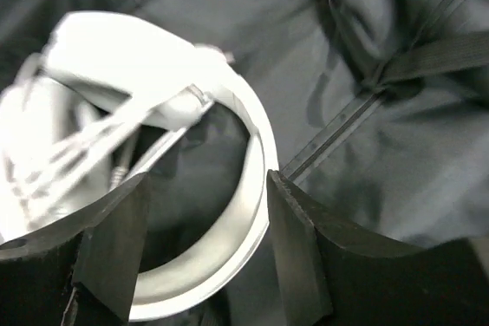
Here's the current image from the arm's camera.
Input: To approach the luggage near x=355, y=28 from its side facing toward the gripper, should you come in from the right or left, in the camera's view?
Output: Left.
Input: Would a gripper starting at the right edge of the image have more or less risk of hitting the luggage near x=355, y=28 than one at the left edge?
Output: More.
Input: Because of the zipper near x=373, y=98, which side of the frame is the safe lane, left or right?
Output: Left.
